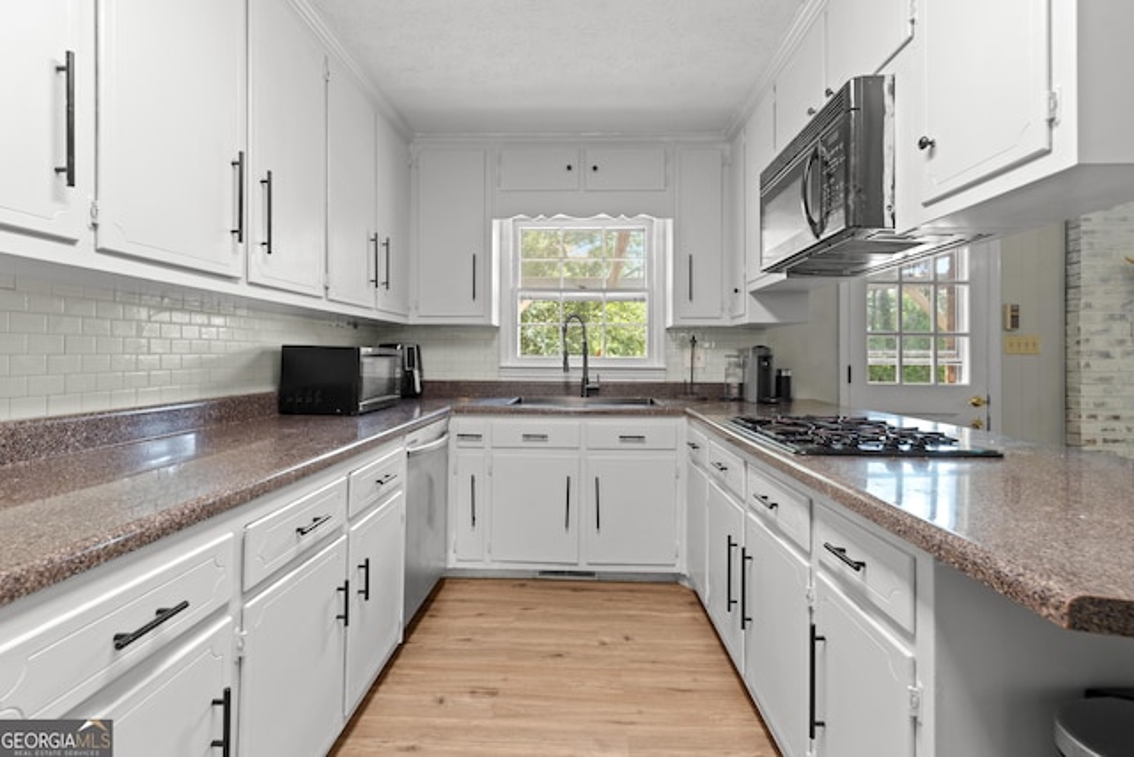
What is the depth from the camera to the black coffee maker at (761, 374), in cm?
331.6
